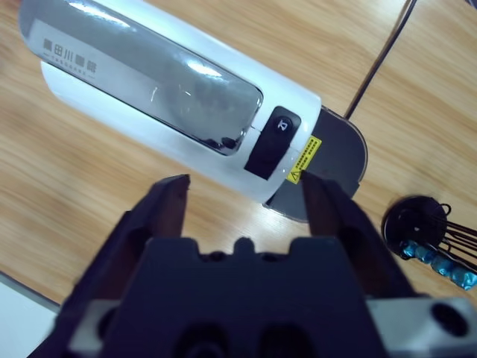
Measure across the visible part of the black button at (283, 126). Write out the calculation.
Real span ≈ 1.2 cm
Edges: (282, 116), (284, 134)
Span in the image = √((284 − 282)² + (134 − 116)²) = 18 px
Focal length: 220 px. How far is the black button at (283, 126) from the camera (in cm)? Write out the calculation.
Depth = focal length × real span / span in the image = 220 × 1.2 / 18 = 14.7 cm
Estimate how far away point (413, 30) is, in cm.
33.3
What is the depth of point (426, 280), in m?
0.398
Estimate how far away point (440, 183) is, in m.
0.370
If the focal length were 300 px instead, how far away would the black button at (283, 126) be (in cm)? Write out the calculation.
Depth = focal length × real span / span in the image = 300 × 1.2 / 18 = 20.0 cm
